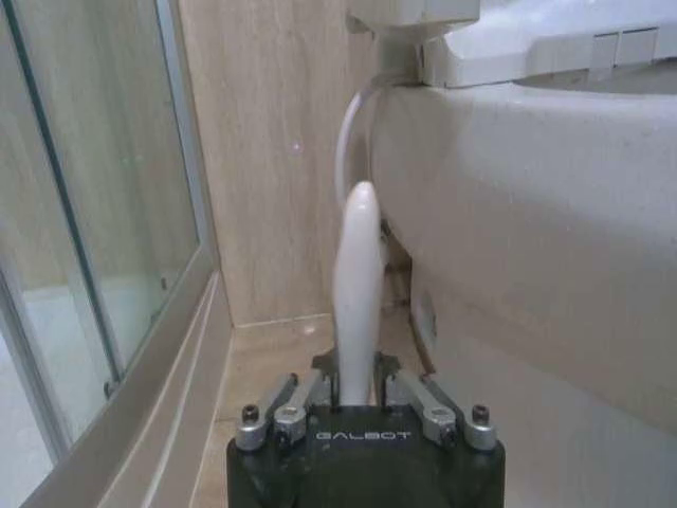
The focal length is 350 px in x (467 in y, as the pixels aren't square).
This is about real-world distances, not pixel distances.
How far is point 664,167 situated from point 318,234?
0.652 metres

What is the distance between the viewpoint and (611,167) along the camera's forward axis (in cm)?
23.0

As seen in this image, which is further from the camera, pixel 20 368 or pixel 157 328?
pixel 157 328

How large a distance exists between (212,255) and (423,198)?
49.0cm

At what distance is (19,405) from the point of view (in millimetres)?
319

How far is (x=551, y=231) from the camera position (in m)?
0.283

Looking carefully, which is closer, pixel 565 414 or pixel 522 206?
pixel 522 206

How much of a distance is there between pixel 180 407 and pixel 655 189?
0.603 meters

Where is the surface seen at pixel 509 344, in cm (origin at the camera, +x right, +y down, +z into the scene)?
(22.9, 8.4, 45.8)

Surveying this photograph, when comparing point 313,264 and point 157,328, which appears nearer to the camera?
point 157,328

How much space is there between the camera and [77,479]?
35.8cm

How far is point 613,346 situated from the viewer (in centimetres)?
27.6

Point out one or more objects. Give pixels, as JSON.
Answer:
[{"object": "toilet brush", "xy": [358, 282]}]

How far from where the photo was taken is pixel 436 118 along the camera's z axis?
1.285ft

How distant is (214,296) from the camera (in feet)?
2.402

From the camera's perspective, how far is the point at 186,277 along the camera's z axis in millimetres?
648

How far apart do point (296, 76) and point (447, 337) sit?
48.3cm

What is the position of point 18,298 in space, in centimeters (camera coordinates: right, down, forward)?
(-29.6, 2.6, 31.5)
